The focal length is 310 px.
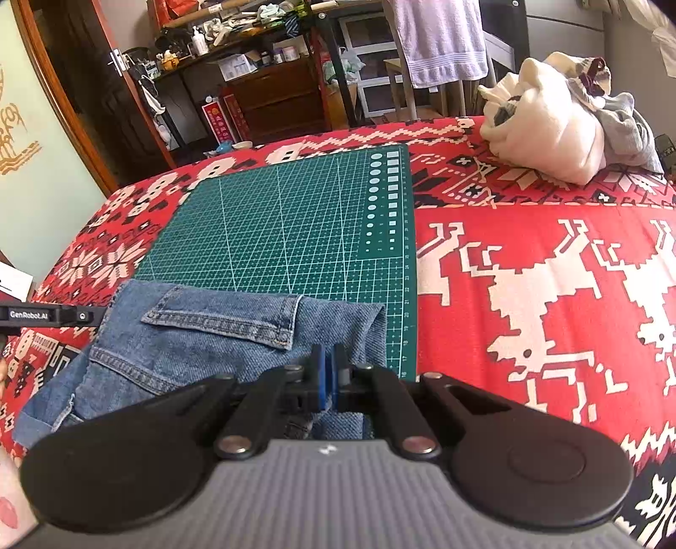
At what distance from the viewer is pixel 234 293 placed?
0.208 meters

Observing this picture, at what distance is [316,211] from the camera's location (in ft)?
0.968

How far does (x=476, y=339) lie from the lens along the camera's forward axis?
16.8 centimetres

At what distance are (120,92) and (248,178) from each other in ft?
6.458

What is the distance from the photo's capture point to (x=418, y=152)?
1.080 ft

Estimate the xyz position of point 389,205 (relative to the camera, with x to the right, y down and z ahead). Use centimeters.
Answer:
(5.6, -6.4, 27.1)

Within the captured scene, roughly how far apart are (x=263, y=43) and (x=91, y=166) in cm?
115.9

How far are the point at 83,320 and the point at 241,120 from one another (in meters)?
1.878

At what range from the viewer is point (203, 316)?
19.3 cm

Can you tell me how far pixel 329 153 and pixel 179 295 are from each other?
10.59 inches

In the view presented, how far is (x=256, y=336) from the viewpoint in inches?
6.70

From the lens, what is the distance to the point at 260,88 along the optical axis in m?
1.523

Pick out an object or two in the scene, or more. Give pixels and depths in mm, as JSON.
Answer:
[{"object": "red patterned blanket", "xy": [549, 275], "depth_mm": 178}]

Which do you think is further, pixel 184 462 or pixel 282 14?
pixel 282 14

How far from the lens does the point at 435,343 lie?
0.174m

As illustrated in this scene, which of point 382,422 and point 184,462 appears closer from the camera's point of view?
point 184,462

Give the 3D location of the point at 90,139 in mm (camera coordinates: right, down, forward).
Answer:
(-1228, -714, 1166)

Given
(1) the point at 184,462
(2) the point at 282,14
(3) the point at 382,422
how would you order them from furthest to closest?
1. (2) the point at 282,14
2. (3) the point at 382,422
3. (1) the point at 184,462
